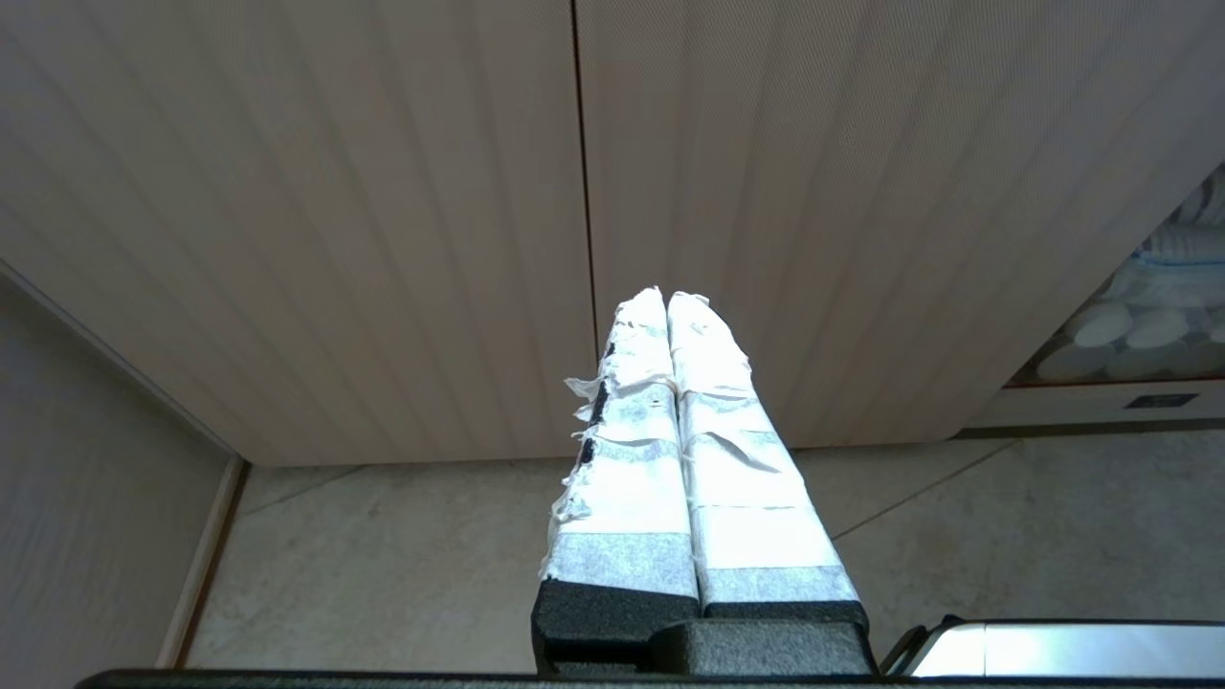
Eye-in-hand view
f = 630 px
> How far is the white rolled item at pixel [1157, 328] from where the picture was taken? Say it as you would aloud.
sixty-nine centimetres
